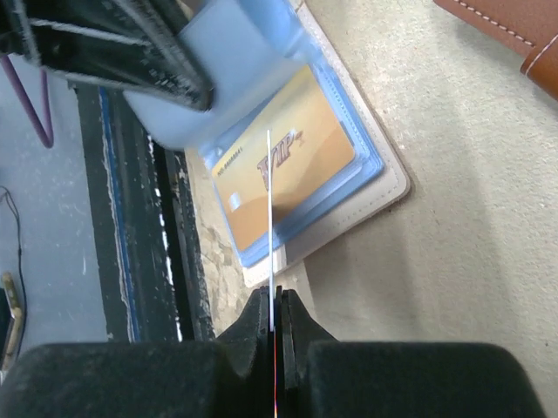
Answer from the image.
Question: What's the z-distance of the surface at (18, 175) from the camera? No need to be exact.
Answer: 50 cm.

Question: Assess if the surface at (452, 66) is at a larger distance from the camera than the surface at (100, 288). Return a boolean.
Answer: False

Question: How far away does the surface at (445, 308) sit from the point where this was shot? No need to be exact.
Answer: 14 cm.

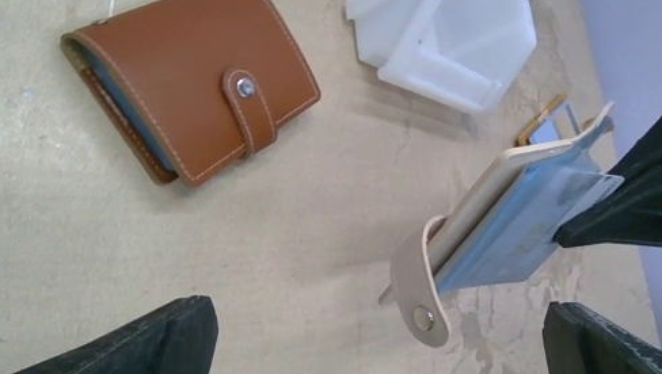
Question: What's the z-distance of the surface at (221, 312) from the camera? No need to be exact.
Answer: 27 cm.

Question: Assess if the surface at (162, 254) is at a larger distance from the camera than the surface at (567, 285). Return a boolean.
Answer: False

Question: How far away does the surface at (190, 310) sit from the point where this was shot? No need to be exact.
Answer: 14 cm.

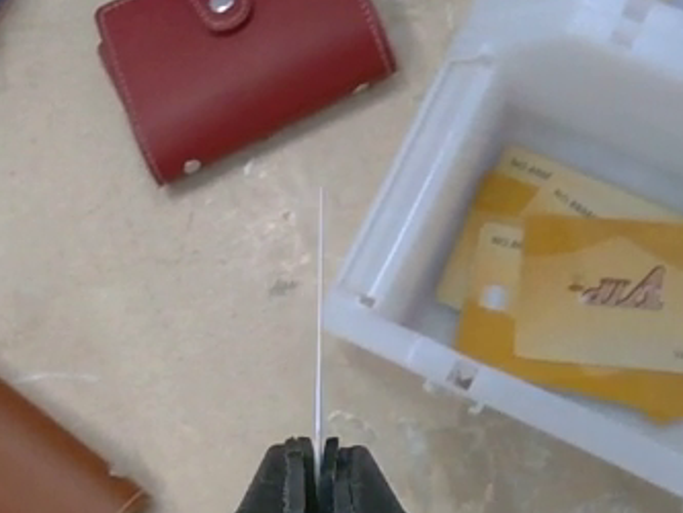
Question: What's the z-distance of the surface at (185, 487) from the camera? No need to be exact.
Answer: 34 cm.

Question: Assess if the surface at (437, 358) is at a larger distance from the camera than the surface at (528, 214). Return a boolean.
Answer: False

Question: How far away does the surface at (524, 368) sit from the point where this was shot? No need to be exact.
Answer: 32 cm.

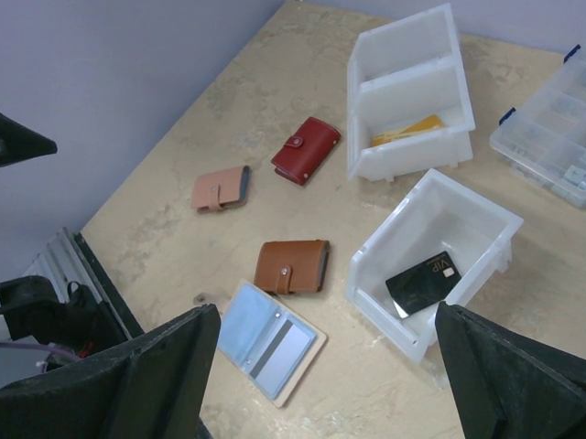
Question: What's the z-distance of the surface at (63, 331) from the camera? No need to be exact.
Answer: 64 cm.

Question: Assess if the surface at (2, 59) is at a larger distance from the camera than the surface at (444, 345). Return a boolean.
Answer: True

Question: How far away does the surface at (458, 153) sit from the point where this was shot? No need to be exact.
Answer: 50 cm.

